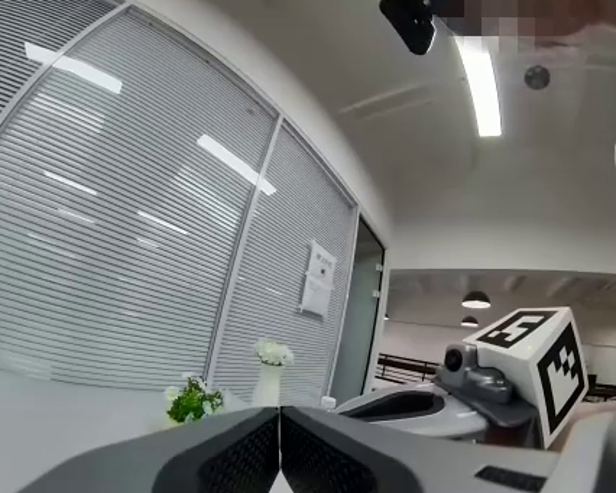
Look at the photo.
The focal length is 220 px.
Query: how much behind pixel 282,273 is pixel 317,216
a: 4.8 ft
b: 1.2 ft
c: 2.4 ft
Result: b
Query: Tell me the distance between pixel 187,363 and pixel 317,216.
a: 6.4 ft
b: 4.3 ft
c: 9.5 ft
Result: b
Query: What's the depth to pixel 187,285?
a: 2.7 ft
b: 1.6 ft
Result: a
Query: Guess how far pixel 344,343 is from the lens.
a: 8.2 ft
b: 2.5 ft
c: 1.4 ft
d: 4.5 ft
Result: a
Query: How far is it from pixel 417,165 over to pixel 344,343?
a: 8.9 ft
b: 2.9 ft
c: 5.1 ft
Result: a
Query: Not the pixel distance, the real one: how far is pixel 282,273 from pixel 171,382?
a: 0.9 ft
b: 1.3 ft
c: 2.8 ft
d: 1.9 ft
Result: c
